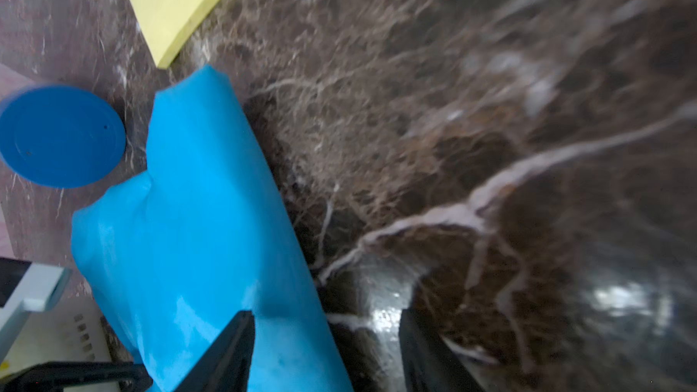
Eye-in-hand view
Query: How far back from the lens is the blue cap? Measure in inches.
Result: 6.9
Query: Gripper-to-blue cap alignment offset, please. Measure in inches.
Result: 7.1 to the left; 1.4 up
